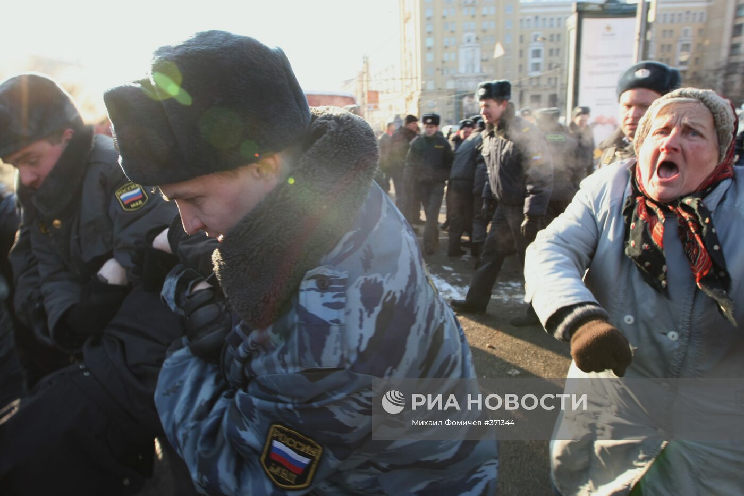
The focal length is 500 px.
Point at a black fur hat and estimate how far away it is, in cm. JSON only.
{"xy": [206, 109], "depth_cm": 64.9}
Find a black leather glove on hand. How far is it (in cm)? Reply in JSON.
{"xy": [206, 323], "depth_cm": 86.5}
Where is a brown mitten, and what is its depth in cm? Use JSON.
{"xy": [600, 347], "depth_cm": 81.8}
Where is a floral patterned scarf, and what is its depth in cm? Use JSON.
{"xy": [688, 233], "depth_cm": 92.1}
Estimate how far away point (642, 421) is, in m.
1.020
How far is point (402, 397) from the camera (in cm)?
74.5
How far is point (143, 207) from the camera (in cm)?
124.0
